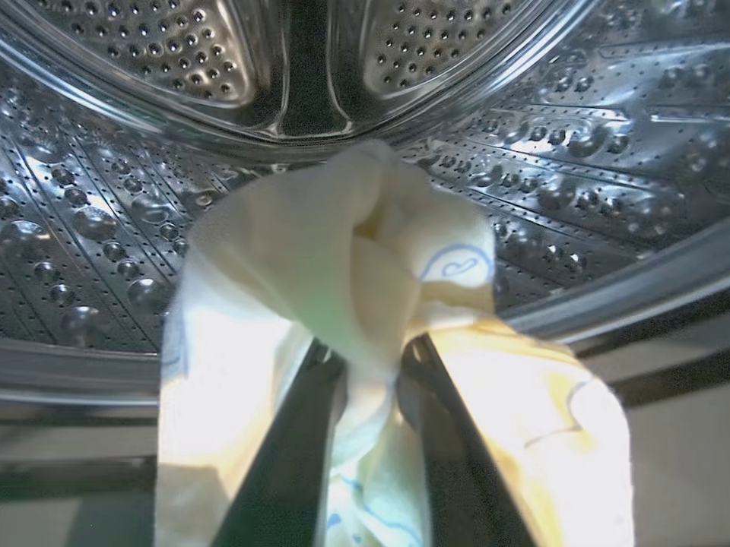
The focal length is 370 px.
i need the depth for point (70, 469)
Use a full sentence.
The depth of point (70, 469) is 123 millimeters.

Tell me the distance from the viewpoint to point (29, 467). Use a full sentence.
Measured from the camera, point (29, 467) is 117 millimeters away.

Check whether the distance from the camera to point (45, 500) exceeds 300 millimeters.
No

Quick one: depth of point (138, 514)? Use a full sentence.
The distance between the lens and point (138, 514) is 127 millimeters.

